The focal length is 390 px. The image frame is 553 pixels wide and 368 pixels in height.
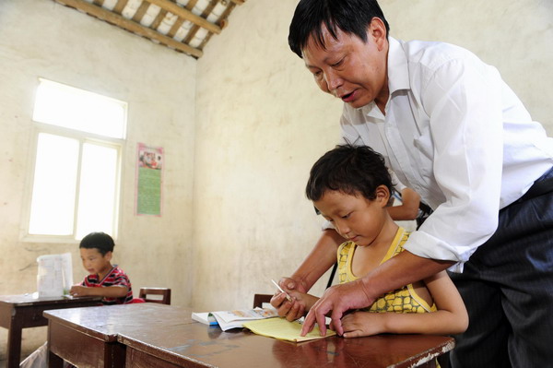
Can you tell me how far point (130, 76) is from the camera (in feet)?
16.7

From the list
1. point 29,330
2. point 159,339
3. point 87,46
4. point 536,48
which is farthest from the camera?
point 87,46

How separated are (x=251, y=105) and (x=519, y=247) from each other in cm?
399

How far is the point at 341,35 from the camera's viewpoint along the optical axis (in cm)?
106

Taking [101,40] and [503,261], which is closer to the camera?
[503,261]

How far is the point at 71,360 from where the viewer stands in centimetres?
137

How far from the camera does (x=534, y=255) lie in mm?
1057

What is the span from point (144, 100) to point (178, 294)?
2.63m

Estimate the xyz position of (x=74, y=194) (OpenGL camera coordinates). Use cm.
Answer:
(-234, -12, -448)

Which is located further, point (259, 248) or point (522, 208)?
point (259, 248)

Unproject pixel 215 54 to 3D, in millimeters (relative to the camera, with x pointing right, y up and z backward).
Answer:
(-869, 1830, -5508)

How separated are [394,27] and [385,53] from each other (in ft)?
8.36

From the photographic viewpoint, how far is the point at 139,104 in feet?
16.8

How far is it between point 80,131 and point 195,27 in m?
2.15

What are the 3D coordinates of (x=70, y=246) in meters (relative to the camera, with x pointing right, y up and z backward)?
(-2.28, -0.69, -4.29)

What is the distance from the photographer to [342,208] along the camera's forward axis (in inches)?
44.4

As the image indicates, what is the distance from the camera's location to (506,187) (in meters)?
1.04

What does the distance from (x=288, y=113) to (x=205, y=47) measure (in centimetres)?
220

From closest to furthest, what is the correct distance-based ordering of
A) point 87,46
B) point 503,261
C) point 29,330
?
point 503,261 → point 29,330 → point 87,46

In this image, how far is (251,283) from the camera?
14.5ft

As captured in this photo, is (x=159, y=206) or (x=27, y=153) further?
(x=159, y=206)

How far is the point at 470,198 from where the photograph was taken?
0.88 metres

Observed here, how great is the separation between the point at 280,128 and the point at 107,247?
2.22 meters
